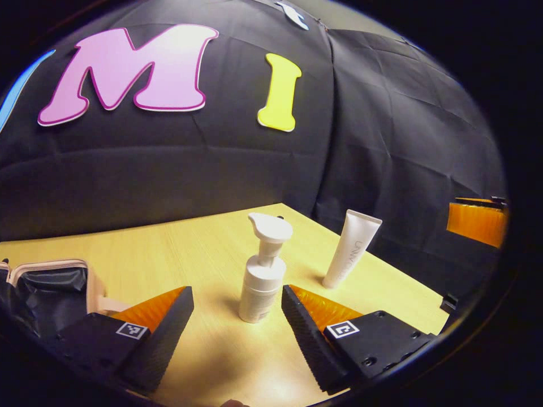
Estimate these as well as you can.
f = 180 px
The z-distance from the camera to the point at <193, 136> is 35.1 cm.
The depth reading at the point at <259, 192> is 57.4 cm.
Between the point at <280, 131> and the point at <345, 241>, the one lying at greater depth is the point at <280, 131>.
